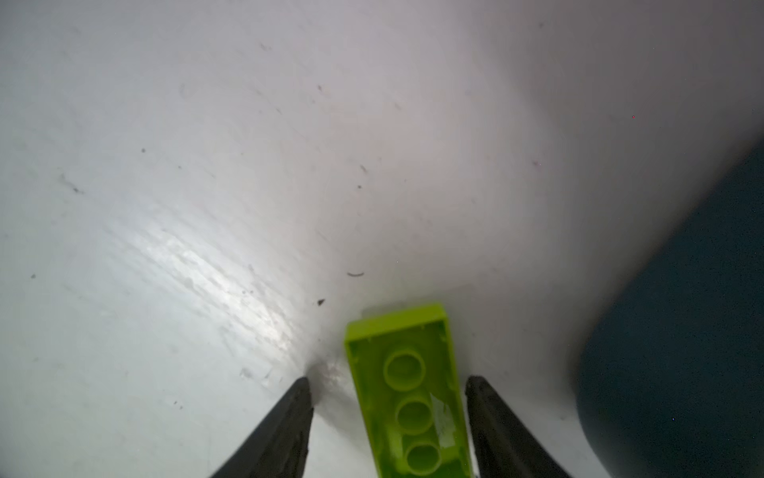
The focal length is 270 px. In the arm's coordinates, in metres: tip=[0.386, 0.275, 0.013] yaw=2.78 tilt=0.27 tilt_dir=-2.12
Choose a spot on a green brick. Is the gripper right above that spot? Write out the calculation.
Green brick: at (407, 393)
Going straight down, the gripper lands at: (384, 390)
Offset right in the picture ~ 0.007 m
Offset up in the picture ~ 0.004 m
Picture right, in the arm's axes = (cos(yaw), sin(yaw)) = (cos(2.78), sin(2.78)) = (-0.935, 0.354)
Picture up, in the arm's axes = (-sin(yaw), cos(yaw)) = (-0.354, -0.935)
Move = offset right * picture right + offset up * picture up = 0.007 * (-0.935, 0.354) + 0.004 * (-0.354, -0.935) = (-0.008, -0.001) m
New position = tip + move = (0.386, 0.275) + (-0.008, -0.001) = (0.378, 0.274) m
Distance to move = sqrt((-0.008)**2 + (-0.001)**2) = 0.008 m
Lined up (within 0.02 m)? 0.008 < 0.02, so yes
